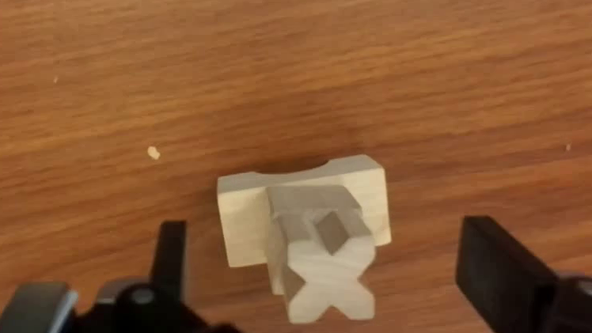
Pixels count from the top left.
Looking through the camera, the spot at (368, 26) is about 0.230 m away.
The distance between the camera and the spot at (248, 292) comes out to 0.248 m.
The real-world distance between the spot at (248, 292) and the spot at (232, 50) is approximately 0.102 m.
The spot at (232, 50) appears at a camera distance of 0.227 m.
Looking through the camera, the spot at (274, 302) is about 0.250 m away.
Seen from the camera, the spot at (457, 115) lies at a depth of 0.241 m.
